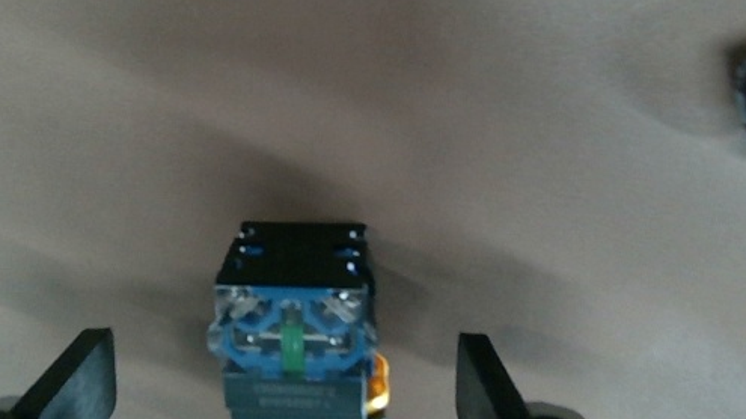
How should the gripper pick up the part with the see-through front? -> Close the fingers gently on its two sides so the clear plastic doesn't crack.
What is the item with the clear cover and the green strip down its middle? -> A small electrical component, possibly a switch contact block
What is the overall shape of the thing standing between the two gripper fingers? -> It is roughly box-shaped, with a flat top and straight sides.
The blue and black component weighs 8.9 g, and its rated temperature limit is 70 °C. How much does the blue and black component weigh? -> 8.9 g
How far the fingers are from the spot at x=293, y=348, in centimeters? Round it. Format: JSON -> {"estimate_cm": 4}
